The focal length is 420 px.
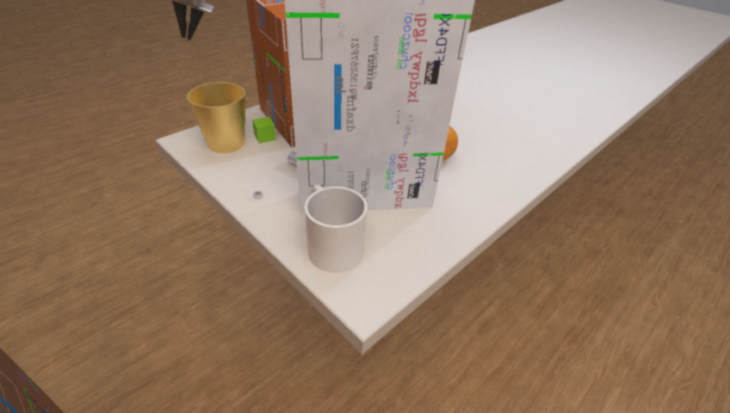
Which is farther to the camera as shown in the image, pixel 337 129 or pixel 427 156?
pixel 427 156

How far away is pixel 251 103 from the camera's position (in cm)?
223.5

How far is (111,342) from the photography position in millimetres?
1155

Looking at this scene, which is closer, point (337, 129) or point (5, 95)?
point (337, 129)

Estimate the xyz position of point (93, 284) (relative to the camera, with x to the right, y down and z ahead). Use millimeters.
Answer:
(-847, 243, 1299)

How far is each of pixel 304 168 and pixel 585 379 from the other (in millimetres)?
1041

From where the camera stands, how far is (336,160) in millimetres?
549

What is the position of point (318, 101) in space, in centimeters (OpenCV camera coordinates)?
(-5.5, -12.4, 49.1)

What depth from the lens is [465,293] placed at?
4.392 feet

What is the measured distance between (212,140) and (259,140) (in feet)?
0.264

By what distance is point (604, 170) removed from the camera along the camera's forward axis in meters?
1.908

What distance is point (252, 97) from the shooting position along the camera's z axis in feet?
7.505

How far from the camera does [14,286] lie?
127.8cm

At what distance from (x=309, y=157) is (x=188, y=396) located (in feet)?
2.742

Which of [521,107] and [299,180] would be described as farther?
[521,107]

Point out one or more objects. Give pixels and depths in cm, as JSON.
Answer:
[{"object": "cup", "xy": [219, 120], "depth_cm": 65.8}, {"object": "mug", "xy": [335, 240], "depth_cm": 48.5}, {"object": "block", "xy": [263, 130], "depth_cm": 72.5}]

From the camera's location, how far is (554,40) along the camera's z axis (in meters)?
1.231

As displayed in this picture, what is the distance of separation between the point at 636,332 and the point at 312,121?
1.258 m
